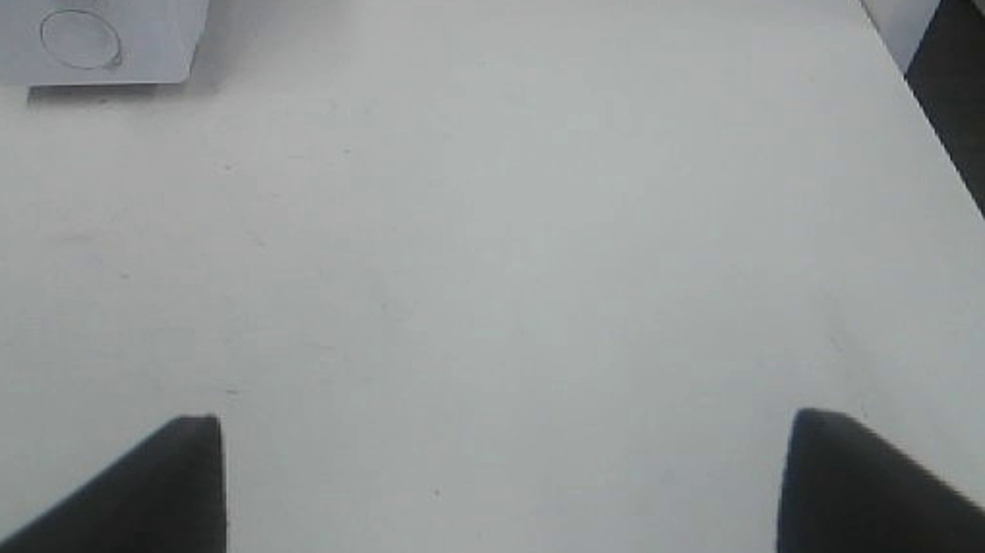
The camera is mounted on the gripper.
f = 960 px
does the round button at (76,37) fall within 10 inches of gripper tips
no

